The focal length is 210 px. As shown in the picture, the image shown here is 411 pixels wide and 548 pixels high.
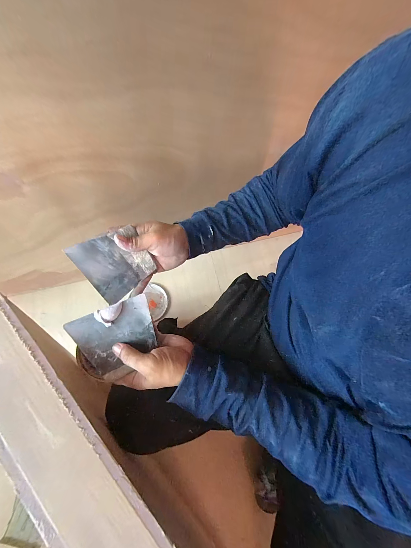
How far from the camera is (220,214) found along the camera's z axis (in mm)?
387

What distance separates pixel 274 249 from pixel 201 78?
60.6 centimetres

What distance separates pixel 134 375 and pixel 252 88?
1.770ft

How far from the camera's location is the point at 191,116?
43.1 cm

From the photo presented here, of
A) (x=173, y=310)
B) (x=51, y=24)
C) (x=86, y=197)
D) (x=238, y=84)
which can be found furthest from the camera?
(x=173, y=310)

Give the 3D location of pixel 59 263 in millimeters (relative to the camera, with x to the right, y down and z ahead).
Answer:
(-478, -27, 673)

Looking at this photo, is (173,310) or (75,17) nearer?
(75,17)

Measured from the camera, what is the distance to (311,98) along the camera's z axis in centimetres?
46.4

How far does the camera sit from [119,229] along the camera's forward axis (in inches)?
12.64

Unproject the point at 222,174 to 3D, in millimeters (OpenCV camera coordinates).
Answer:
(39, -237, 542)

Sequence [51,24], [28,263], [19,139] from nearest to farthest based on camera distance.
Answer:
[51,24] < [19,139] < [28,263]

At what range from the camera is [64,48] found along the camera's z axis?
302 mm

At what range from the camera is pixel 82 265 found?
12.25 inches

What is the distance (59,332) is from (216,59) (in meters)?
0.866

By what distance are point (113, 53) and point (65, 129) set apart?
142mm

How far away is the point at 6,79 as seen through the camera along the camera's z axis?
30.7cm

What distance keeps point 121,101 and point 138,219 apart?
0.263m

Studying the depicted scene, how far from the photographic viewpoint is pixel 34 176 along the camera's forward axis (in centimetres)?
42.6

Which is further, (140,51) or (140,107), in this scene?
(140,107)

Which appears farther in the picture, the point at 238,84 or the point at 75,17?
the point at 238,84

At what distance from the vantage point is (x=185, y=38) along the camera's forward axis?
13.31 inches

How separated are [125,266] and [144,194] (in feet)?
0.879

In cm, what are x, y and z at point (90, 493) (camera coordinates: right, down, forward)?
(-12.1, 23.2, 19.8)
